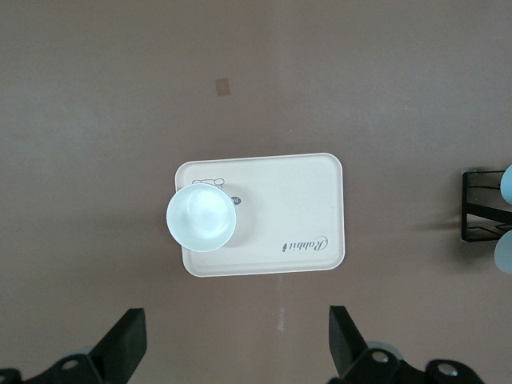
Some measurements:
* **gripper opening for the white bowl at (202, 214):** 4.6 inches
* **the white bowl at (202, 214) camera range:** 22.4 inches
